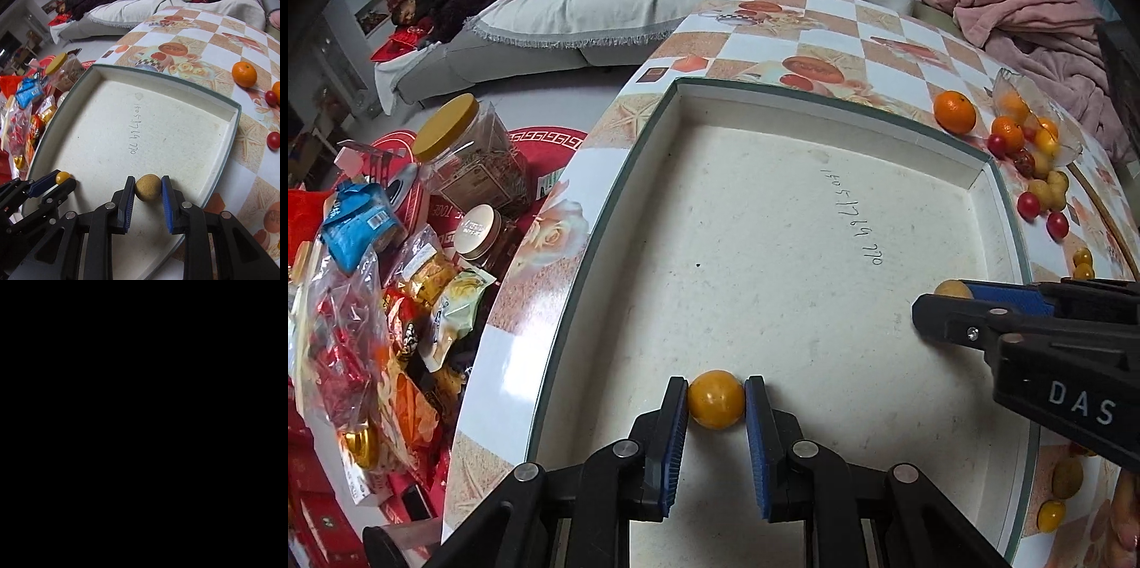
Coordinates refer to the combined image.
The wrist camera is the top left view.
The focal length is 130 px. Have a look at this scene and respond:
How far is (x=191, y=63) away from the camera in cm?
16.8

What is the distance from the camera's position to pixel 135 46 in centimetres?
21.5

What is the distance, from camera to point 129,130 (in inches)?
6.08

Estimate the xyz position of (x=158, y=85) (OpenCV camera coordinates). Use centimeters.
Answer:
(2.2, -6.6, 15.0)

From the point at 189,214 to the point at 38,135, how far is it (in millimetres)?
500

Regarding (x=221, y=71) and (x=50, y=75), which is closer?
(x=221, y=71)

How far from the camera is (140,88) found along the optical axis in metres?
0.17

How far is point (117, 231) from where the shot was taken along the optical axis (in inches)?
2.42

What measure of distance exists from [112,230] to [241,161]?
0.14 meters

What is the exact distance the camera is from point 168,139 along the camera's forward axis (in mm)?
139

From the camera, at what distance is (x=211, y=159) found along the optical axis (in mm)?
121

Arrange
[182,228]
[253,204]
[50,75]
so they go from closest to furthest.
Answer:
[182,228] → [253,204] → [50,75]

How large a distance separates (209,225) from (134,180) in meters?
0.07

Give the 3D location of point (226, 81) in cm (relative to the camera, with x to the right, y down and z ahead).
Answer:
(11.8, -8.4, 14.4)

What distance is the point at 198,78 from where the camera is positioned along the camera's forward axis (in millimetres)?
156

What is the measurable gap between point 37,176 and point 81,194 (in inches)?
3.73

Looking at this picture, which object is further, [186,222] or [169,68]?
[169,68]
